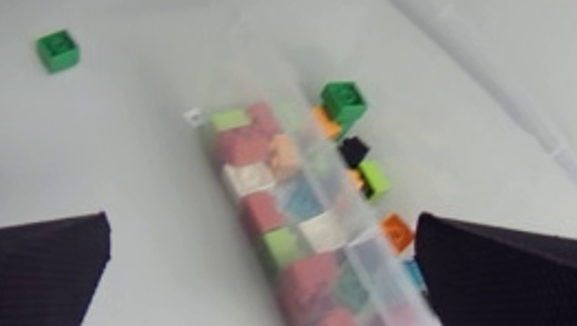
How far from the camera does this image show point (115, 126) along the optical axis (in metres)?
0.421

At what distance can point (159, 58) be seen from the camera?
483 millimetres

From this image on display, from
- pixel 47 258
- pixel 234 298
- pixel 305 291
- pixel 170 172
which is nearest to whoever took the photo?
pixel 47 258

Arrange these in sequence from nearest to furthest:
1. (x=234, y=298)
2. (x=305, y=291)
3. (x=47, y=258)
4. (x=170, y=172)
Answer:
(x=47, y=258), (x=305, y=291), (x=234, y=298), (x=170, y=172)

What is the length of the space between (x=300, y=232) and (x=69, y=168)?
20.4 centimetres

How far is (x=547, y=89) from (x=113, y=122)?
51.8 centimetres

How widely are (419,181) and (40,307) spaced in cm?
38.3

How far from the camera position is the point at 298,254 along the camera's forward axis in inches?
12.54

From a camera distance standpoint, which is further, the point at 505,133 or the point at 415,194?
the point at 415,194

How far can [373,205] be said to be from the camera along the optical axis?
1.490ft

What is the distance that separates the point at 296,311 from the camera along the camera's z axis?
1.135 feet

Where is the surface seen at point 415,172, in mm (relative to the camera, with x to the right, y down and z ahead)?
(110, 10, 426)

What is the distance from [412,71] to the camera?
0.407 m

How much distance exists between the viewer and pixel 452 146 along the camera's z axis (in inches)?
15.25

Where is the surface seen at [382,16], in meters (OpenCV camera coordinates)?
(0.082, -0.126, 0.418)

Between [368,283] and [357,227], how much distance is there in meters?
0.026

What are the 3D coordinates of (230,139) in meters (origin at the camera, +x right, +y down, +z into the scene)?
(-0.045, -0.018, 0.389)

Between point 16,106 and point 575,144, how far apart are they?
0.645 meters

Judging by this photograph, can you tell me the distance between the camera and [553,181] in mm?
316

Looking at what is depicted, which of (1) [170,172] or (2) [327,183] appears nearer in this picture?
(2) [327,183]

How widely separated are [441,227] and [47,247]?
0.072 meters

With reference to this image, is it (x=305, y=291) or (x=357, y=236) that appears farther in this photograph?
(x=305, y=291)

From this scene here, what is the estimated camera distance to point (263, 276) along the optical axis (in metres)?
0.387
